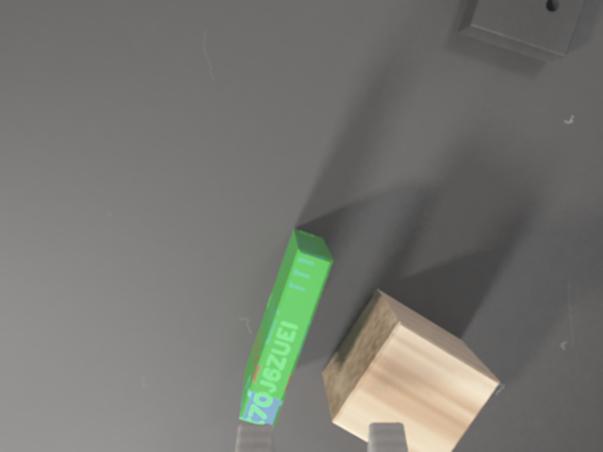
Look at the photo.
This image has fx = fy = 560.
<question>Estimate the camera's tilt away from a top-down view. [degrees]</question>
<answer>9 degrees</answer>
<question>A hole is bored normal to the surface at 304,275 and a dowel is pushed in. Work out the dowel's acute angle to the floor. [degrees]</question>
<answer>90 degrees</answer>
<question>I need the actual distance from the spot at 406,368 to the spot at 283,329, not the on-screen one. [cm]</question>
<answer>3.7 cm</answer>
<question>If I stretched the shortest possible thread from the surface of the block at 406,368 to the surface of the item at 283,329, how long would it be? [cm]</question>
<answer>1.6 cm</answer>
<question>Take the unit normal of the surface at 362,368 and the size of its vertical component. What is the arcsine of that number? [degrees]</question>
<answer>1 degree</answer>
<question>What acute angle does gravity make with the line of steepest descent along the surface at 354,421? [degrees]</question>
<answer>90 degrees</answer>
